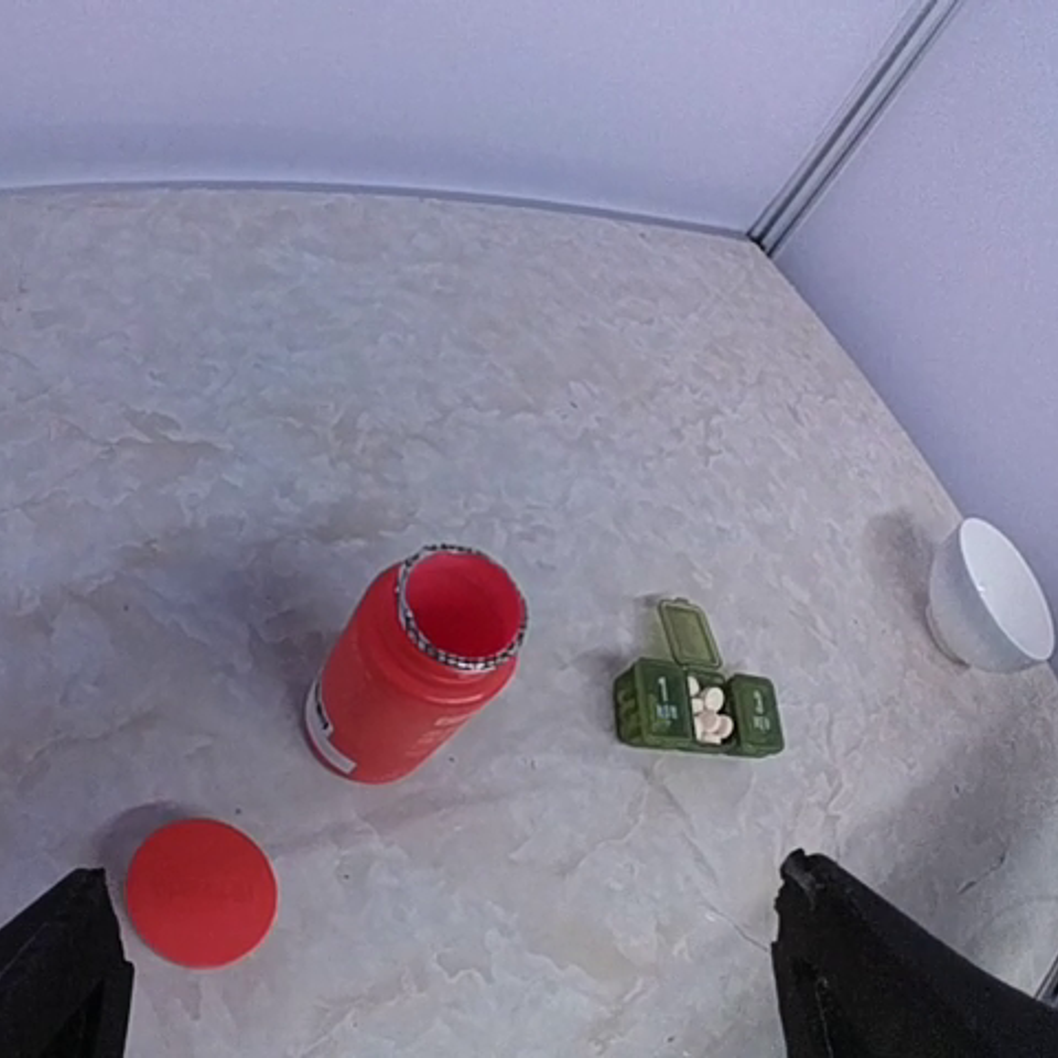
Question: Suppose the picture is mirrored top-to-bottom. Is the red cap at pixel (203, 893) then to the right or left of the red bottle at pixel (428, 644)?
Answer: left

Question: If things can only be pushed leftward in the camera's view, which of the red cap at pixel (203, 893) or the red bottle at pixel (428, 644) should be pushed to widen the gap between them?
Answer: the red cap

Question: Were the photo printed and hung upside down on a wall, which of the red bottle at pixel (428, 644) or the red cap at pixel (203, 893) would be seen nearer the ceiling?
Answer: the red cap

